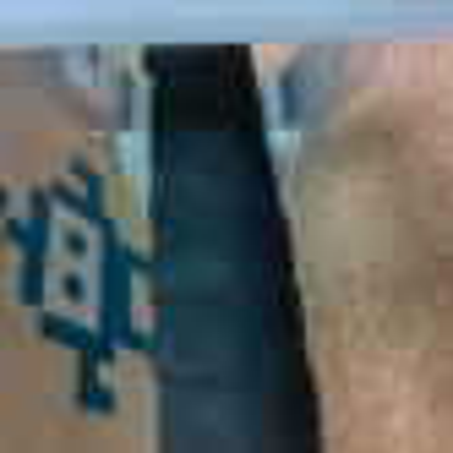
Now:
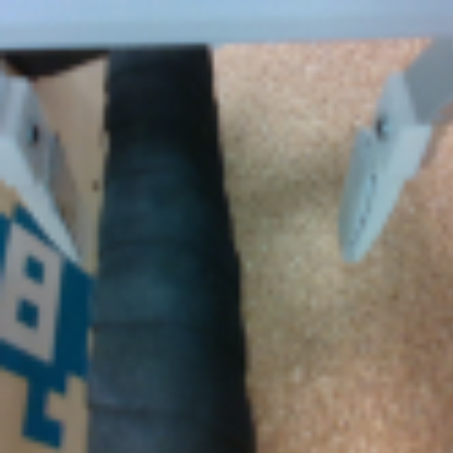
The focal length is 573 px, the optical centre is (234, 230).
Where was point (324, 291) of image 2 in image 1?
out of view
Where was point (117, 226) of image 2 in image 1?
moved
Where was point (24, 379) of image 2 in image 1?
moved
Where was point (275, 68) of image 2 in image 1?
out of view
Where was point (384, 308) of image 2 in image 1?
out of view
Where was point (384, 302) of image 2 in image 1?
out of view
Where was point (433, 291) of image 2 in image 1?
out of view
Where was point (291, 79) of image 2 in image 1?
out of view
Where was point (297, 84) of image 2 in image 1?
out of view
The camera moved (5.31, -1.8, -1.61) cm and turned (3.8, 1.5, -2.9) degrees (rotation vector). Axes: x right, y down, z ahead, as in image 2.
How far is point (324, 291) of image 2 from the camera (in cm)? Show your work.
Same point in image 1: out of view, so can't triangulate
Estimated depth: about 27.6 cm
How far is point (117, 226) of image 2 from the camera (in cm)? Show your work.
Same point in image 1: it moved, so can't triangulate
Estimated depth: about 12.3 cm
